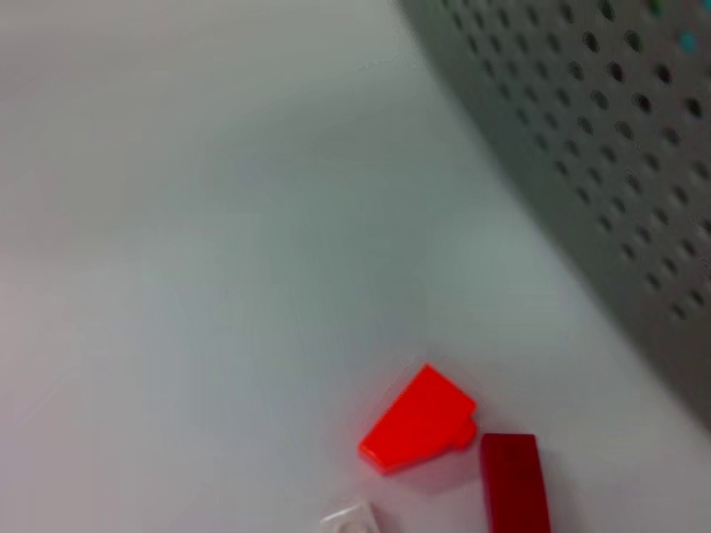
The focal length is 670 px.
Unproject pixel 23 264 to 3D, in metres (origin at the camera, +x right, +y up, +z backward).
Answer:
(-0.114, 0.001, -0.230)

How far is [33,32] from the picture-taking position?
27.1cm

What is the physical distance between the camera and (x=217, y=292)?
0.746 ft

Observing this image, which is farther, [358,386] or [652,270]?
[358,386]

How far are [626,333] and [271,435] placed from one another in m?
0.119

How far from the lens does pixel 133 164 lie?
0.811 ft

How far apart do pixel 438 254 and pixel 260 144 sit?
7.9 centimetres

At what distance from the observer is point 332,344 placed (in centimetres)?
22.1

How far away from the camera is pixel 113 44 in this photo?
0.269 m

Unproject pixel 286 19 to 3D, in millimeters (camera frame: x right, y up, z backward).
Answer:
(-31, 102, -276)

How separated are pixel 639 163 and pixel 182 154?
0.519 ft

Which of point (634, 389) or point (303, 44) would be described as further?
point (303, 44)

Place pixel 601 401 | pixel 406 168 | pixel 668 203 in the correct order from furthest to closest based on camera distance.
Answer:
pixel 406 168
pixel 601 401
pixel 668 203

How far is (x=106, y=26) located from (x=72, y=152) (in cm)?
6.0

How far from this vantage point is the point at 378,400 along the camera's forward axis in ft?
0.701

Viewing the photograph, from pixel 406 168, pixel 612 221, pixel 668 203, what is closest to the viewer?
pixel 668 203

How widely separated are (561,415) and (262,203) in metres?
0.124

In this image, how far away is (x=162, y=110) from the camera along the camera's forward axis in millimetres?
257

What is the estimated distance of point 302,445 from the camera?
207 millimetres

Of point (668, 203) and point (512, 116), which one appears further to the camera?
point (512, 116)

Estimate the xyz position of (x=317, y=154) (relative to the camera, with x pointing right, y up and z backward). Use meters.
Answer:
(-0.017, 0.042, -0.250)

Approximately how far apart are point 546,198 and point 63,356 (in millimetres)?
163

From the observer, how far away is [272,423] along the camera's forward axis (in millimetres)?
210
